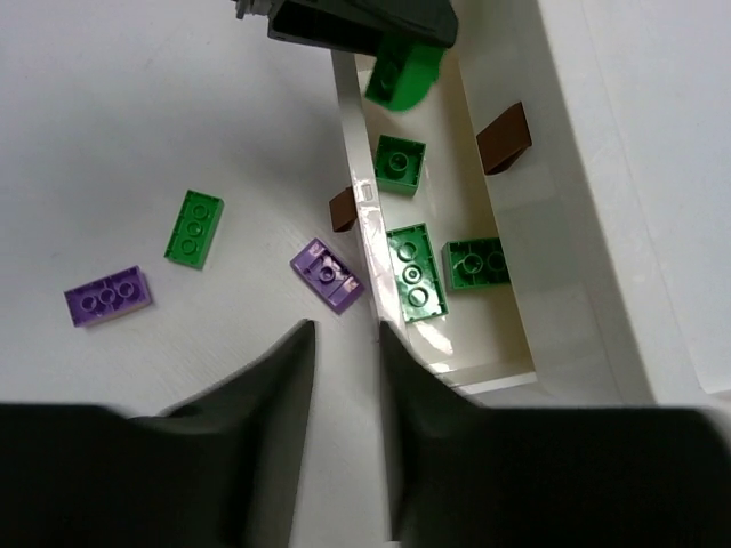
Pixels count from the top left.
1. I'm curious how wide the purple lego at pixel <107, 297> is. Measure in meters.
Maybe 0.035m.
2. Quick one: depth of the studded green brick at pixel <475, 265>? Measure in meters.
Estimated at 0.297m.
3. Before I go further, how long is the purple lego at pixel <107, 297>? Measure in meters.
I'd guess 0.064m.
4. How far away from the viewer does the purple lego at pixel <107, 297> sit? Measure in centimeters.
Maybe 37.5cm.
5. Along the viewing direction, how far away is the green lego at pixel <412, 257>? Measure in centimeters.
30.3cm, roughly.
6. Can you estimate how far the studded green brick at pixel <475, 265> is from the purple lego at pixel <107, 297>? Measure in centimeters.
Around 30.2cm.
